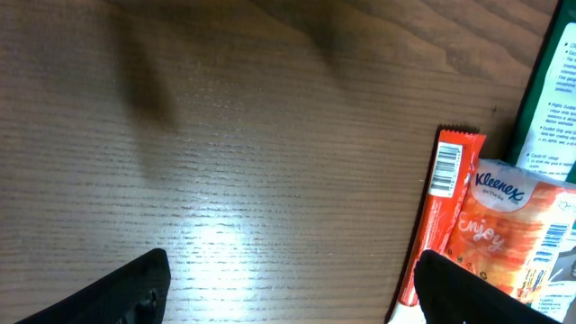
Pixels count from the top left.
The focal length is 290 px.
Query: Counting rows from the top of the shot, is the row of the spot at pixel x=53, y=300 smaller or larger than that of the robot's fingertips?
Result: larger
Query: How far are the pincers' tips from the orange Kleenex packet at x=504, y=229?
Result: 6 inches
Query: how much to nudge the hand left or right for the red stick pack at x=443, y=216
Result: right 4 inches
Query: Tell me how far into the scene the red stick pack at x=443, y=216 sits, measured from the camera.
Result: 7 inches
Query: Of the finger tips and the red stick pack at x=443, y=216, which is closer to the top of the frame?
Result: the red stick pack at x=443, y=216
